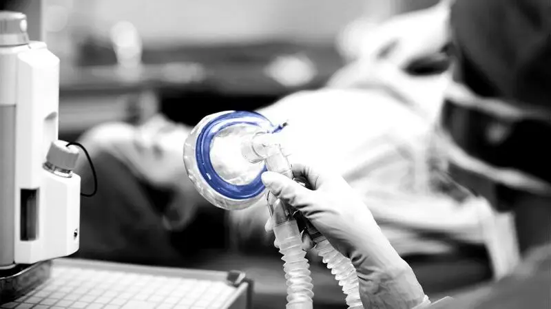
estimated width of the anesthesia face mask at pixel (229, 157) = 11.2 cm.
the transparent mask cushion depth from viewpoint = 104.1 cm.
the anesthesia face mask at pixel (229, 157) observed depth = 106.0 cm.
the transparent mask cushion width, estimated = 9.8 cm.
